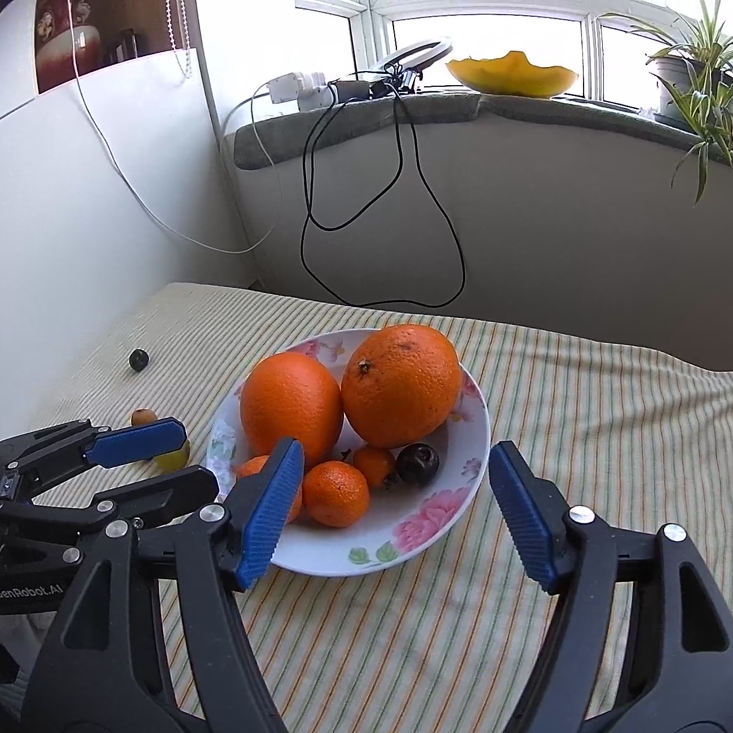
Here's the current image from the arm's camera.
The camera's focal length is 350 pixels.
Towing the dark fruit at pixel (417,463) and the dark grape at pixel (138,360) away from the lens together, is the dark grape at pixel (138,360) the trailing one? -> no
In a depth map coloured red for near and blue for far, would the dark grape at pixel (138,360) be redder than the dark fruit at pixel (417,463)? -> no
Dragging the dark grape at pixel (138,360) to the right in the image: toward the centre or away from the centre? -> toward the centre
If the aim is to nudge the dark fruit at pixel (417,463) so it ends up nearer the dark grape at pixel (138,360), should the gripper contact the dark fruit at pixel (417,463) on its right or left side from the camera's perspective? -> right
